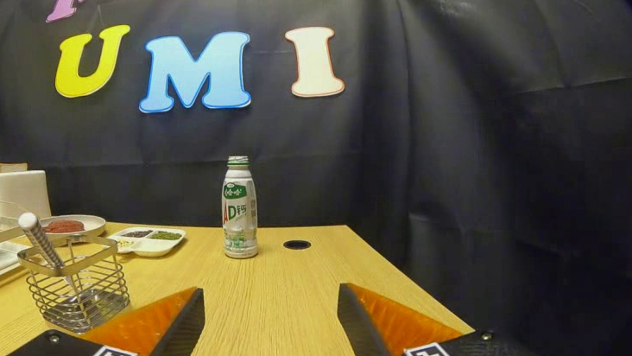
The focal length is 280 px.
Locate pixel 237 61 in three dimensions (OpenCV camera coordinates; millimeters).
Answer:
(-227, -404, 762)

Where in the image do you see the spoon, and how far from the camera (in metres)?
(41, 240), 0.120 metres

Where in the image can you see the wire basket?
[78, 293]

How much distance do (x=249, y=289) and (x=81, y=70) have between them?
968mm

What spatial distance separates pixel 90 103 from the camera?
659mm

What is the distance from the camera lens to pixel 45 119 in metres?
0.613

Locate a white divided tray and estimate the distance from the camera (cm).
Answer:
[148,239], 49.2 cm

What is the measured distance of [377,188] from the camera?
0.844 meters

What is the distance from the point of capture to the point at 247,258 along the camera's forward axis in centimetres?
47.7

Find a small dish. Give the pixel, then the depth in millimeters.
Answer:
[72,226], 495 millimeters

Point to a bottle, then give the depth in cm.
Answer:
[240, 207], 47.1 cm

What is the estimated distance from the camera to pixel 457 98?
0.703 metres

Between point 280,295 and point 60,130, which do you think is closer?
point 280,295

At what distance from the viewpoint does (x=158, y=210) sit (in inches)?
27.88

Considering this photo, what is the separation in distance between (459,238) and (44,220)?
1.121 m

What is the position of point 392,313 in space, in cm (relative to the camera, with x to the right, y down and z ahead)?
(3.8, 7.1, 11.5)

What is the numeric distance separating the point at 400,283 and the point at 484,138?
505mm

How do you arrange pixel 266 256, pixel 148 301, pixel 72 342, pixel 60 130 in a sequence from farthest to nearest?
pixel 60 130 → pixel 266 256 → pixel 148 301 → pixel 72 342

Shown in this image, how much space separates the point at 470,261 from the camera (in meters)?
0.624

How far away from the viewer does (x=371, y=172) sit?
841mm

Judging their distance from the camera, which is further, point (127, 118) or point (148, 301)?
point (127, 118)

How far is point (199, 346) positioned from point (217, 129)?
0.665 metres
